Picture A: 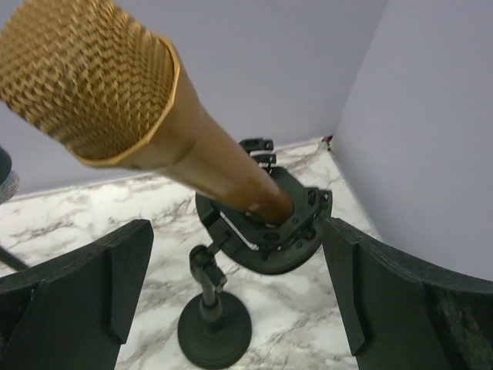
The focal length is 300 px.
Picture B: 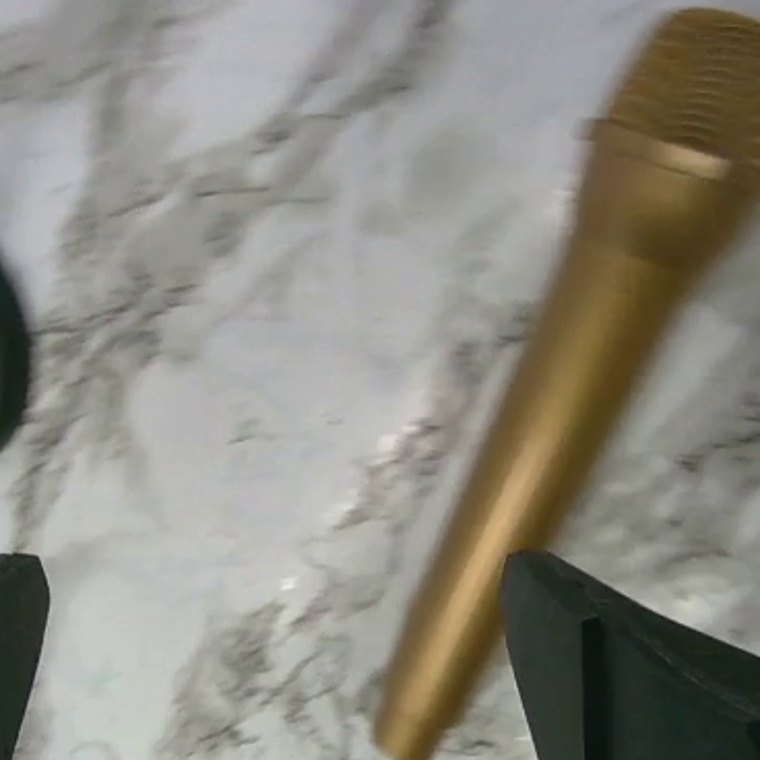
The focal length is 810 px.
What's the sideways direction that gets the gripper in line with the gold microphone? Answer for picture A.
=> left
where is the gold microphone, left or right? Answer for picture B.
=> right
